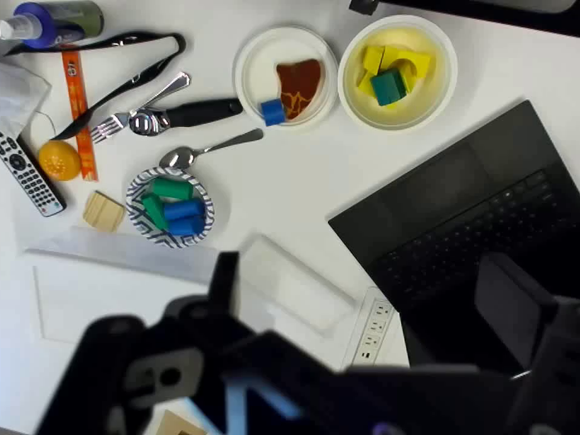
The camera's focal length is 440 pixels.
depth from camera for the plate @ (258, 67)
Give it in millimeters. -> ~631 millimeters.
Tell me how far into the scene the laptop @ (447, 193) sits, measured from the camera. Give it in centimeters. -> ~70.5 centimeters.
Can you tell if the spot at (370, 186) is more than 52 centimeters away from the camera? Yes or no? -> Yes.
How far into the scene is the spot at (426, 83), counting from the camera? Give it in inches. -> ~24.4 inches.
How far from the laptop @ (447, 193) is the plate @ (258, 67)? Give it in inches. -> ~13.7 inches.
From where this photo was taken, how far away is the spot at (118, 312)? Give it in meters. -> ~0.730 meters.
